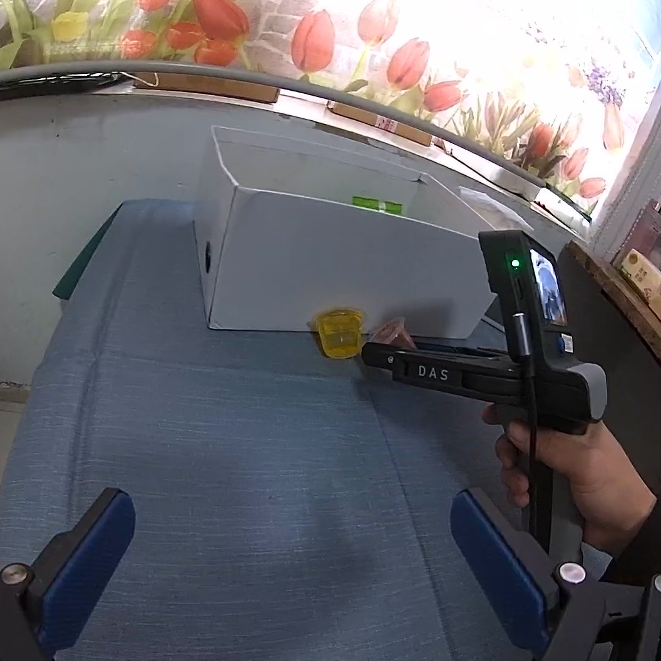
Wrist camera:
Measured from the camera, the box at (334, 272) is 28 centimeters away.
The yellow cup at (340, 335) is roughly 4 centimeters across.
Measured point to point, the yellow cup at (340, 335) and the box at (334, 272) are 5 centimeters apart.
